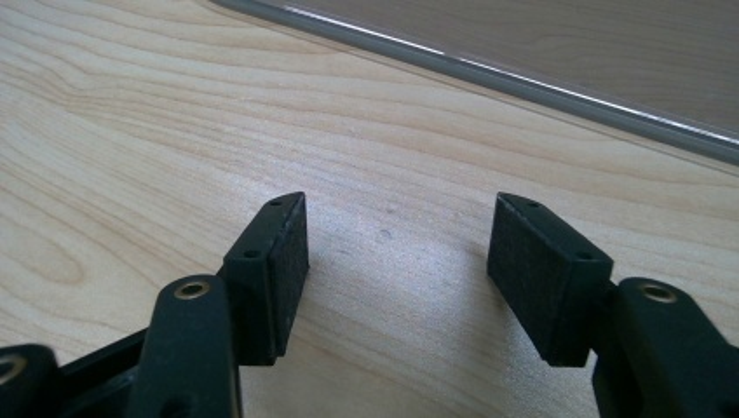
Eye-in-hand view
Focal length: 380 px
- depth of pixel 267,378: 0.093 m
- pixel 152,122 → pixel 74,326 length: 0.071 m
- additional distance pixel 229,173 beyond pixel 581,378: 0.031 m
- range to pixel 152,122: 0.134 m
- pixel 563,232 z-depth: 0.071 m
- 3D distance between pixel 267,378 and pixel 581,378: 0.077 m
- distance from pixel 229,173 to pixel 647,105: 0.148 m
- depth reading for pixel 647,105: 0.135 m
